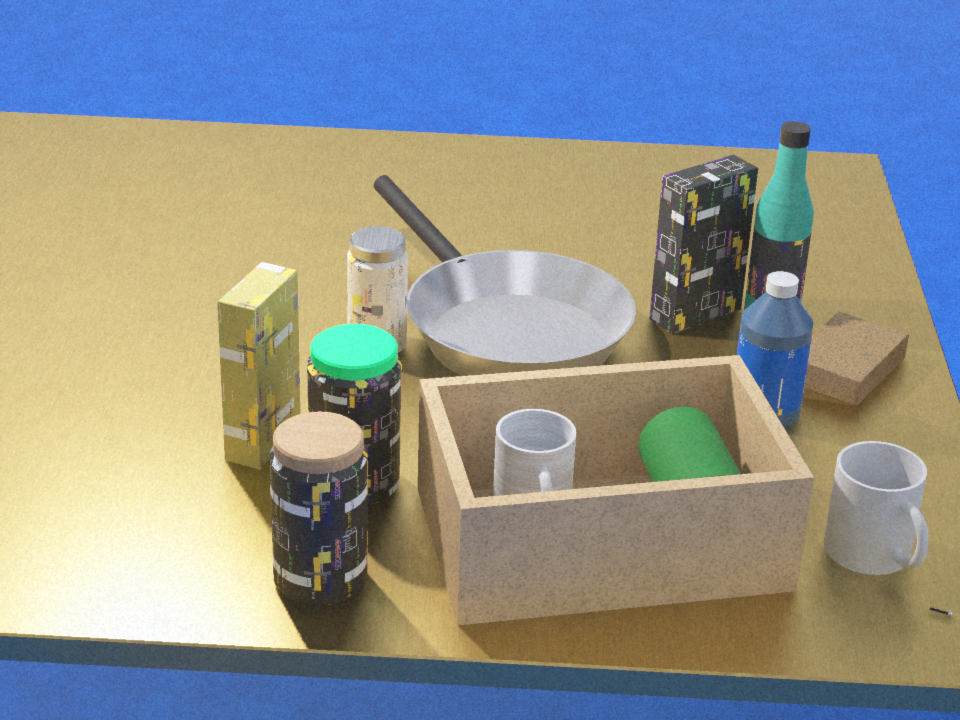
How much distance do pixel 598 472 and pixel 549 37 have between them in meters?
2.844

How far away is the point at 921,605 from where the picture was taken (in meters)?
1.592

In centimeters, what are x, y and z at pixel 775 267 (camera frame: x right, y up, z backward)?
(31.0, 9.7, -193.7)

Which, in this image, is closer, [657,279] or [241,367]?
[241,367]

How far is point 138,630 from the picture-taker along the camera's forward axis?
1.530 m

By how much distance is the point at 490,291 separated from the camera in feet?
6.653

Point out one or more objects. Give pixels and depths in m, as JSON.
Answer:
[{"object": "jar", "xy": [361, 394], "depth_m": 1.620}, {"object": "bottle", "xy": [783, 216], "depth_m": 1.908}]

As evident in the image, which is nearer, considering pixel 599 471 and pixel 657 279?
pixel 599 471

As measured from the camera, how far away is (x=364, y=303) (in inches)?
73.84

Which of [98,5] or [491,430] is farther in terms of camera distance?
[98,5]

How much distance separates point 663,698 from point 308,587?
987mm

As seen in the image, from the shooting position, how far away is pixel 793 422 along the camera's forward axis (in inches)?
72.20

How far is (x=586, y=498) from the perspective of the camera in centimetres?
150.6

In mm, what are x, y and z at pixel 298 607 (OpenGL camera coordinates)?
(-154, -209, -1562)

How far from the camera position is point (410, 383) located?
1875 mm

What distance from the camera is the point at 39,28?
4376 millimetres

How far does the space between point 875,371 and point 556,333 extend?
0.334 meters

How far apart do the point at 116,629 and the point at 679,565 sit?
474mm
